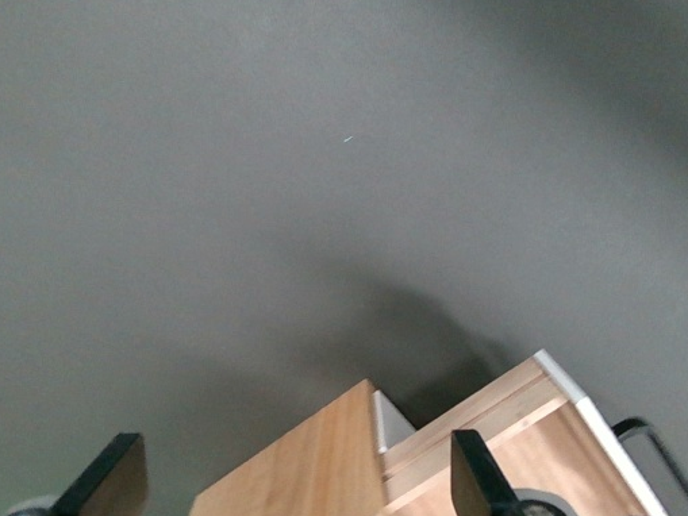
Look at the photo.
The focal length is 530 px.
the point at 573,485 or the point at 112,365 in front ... The point at 573,485.
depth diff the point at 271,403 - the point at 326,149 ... 8.0 centimeters.
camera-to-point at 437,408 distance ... 57.7 centimeters.
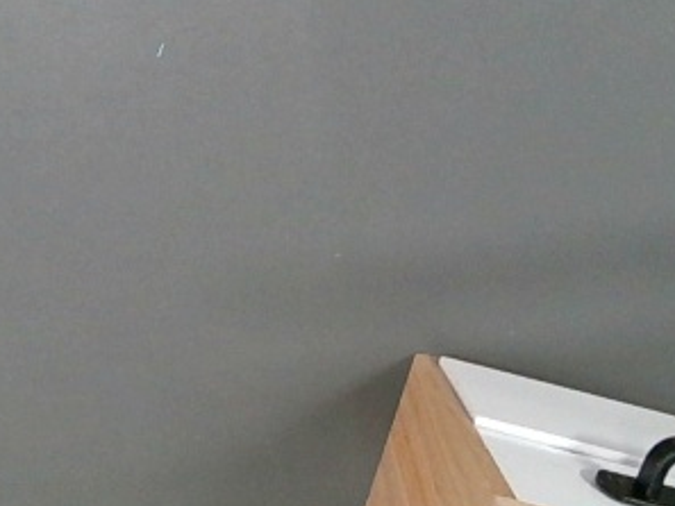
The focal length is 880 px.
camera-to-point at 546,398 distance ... 55.4 centimeters.
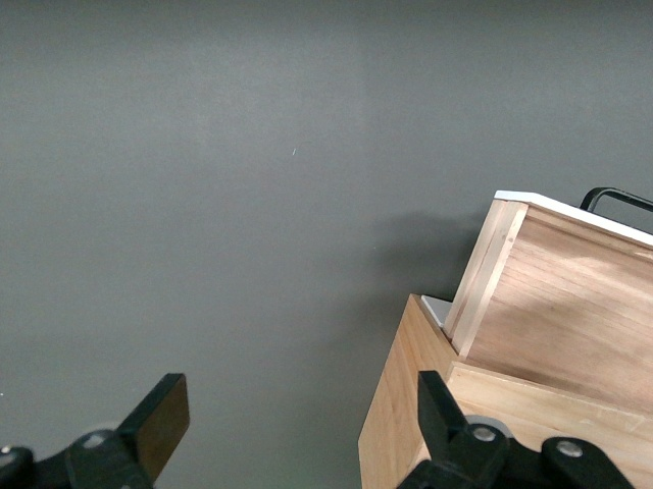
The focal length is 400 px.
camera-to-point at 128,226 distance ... 54.5 centimeters.
